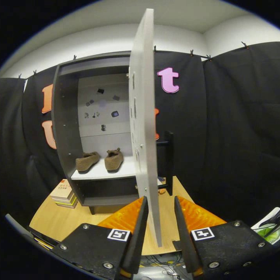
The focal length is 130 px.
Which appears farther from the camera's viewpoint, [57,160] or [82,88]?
[57,160]

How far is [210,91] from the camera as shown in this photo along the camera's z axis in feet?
3.564

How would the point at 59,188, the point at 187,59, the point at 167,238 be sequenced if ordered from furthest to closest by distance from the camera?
the point at 187,59 > the point at 59,188 > the point at 167,238

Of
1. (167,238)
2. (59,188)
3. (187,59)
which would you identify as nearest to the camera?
(167,238)

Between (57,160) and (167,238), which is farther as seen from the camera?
(57,160)

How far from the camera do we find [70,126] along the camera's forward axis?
0.620 meters

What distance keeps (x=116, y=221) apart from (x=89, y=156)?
59.5 centimetres

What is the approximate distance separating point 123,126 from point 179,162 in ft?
2.564

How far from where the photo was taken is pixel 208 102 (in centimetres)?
114.9

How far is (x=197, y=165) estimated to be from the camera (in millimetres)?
1261

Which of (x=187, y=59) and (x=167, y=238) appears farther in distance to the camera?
(x=187, y=59)

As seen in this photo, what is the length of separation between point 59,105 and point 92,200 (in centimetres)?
58.1

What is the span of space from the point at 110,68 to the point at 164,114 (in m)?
0.787

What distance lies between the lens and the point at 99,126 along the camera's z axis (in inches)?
31.01

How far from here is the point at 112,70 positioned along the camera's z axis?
615 millimetres

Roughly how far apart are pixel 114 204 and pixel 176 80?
4.155 feet

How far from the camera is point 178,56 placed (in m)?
1.025

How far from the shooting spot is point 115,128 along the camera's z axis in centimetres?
80.3

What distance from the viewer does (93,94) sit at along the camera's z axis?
74.6 cm

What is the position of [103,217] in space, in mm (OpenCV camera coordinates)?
(-229, 495, 577)

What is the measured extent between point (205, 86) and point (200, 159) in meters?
0.906

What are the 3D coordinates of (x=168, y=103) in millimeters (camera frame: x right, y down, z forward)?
(268, -409, 1158)

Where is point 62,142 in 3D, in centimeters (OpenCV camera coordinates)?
(-36.9, 0.9, 52.3)
